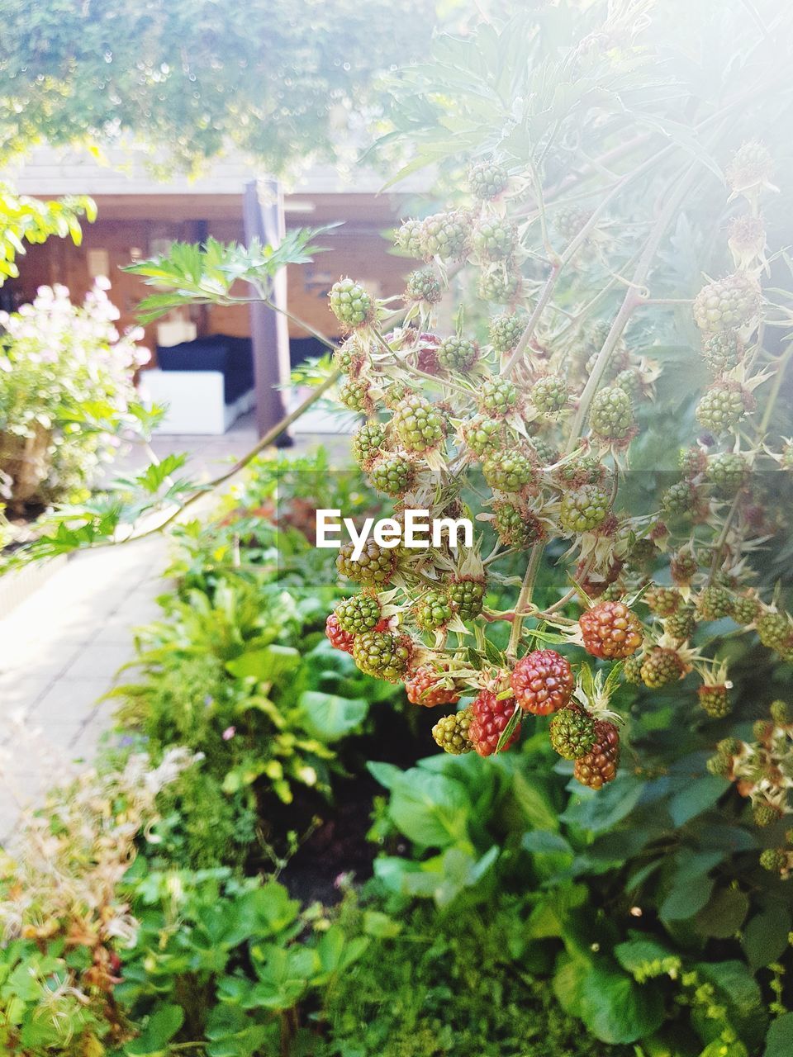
The thorny stem at <524, 599> is at a depth of 37.0 centimeters.
Along the camera's viewing axis, the green leaf at <330, 714> is 143.0 centimeters out.
When pixel <677, 2> and the unripe green blackberry at <727, 304> are compared by distance to the camera, the closer is the unripe green blackberry at <727, 304>.
Seen from the camera, the red blackberry at <543, 682> lies at a depth of 34.5 centimeters.
The distance between the lens and pixel <743, 700> is 70.2 centimeters.
